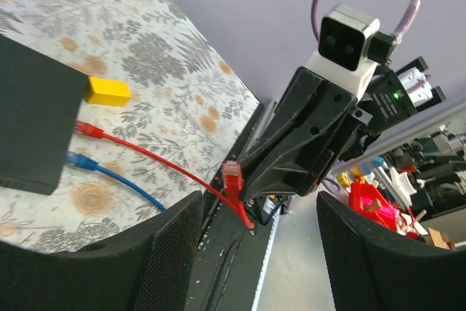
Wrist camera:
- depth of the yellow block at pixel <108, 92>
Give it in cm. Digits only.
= 36
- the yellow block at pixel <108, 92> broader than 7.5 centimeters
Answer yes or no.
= No.
